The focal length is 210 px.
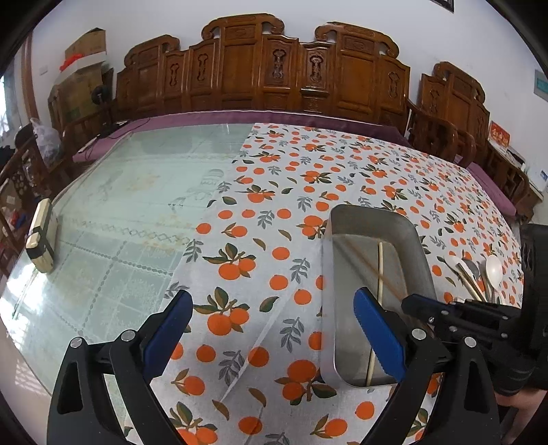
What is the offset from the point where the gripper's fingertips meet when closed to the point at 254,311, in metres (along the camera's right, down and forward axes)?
(-0.020, 0.050, 0.086)

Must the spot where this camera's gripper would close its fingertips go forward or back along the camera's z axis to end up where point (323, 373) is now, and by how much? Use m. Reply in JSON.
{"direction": "forward", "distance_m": 0.028}

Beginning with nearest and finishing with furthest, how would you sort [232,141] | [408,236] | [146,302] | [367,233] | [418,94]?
[146,302]
[408,236]
[367,233]
[232,141]
[418,94]

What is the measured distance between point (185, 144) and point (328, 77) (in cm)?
97.6

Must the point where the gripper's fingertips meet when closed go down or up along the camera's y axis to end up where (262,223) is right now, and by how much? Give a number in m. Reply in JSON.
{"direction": "up", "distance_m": 0.049}

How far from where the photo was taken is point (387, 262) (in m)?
0.26

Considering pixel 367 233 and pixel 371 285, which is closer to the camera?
pixel 371 285

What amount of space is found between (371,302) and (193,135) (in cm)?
62.8

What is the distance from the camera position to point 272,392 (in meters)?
0.16

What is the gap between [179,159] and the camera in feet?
1.47

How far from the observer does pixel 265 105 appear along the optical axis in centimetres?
108.8

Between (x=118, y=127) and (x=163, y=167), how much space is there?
125.1 cm

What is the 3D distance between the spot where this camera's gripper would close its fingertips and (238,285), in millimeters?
116

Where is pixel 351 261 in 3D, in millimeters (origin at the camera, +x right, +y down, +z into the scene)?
(101, 37, 259)

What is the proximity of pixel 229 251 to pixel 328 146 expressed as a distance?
0.40 metres

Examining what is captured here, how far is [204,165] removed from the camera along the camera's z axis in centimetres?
42.0

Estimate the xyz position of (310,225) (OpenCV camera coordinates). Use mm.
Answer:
(54, -11, 305)

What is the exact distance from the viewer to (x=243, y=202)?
0.34 meters

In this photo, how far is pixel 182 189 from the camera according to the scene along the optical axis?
1.203 feet

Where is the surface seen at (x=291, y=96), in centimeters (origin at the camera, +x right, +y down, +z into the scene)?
(10.5, -80.1, 104.2)

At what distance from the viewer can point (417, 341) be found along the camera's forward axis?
0.200 feet

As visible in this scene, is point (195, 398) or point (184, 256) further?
point (184, 256)

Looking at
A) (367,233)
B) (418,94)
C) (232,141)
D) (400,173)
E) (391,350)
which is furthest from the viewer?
(418,94)

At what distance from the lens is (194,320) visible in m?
0.20

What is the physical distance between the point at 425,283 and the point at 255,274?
8.01 inches

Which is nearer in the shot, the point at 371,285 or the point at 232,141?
the point at 371,285

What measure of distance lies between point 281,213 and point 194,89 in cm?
128.3
